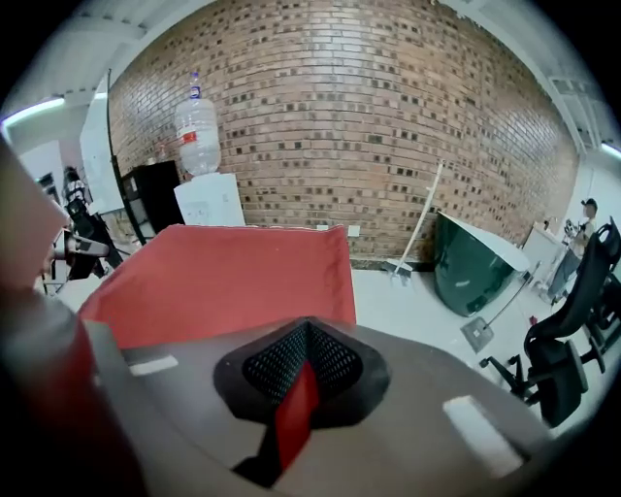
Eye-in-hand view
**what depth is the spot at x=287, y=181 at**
Close to 97.3 centimetres.

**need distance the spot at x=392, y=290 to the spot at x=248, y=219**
It's about 133.1 centimetres.

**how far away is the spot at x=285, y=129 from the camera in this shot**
The spot at x=285, y=129 sits about 78.1 centimetres away.

